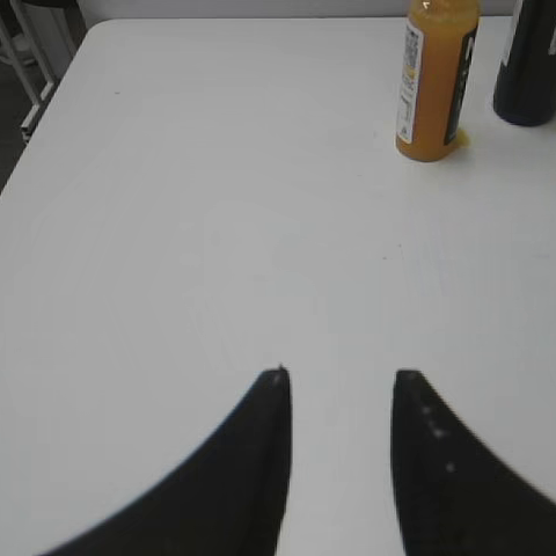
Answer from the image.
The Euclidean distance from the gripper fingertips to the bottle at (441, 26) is 32.5 centimetres.
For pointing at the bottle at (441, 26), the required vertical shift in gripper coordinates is up.
